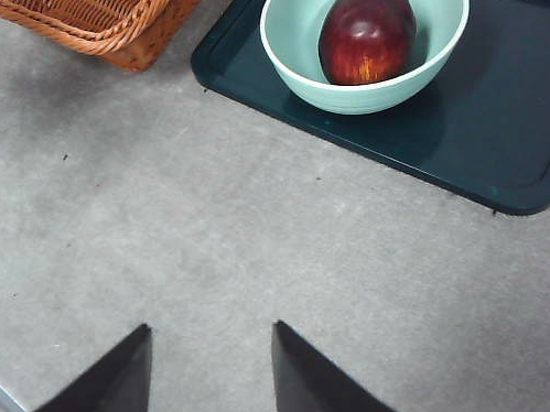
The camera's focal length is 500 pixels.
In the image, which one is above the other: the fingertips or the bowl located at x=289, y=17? The bowl located at x=289, y=17
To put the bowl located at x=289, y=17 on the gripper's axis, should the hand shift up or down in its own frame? up
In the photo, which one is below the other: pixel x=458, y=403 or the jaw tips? Pixel x=458, y=403
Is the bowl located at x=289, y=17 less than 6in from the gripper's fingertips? Nope
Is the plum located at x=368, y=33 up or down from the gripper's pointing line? up
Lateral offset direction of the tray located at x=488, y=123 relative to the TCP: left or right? right
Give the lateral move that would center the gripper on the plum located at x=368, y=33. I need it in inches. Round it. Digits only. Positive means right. +4
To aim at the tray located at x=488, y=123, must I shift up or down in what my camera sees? up
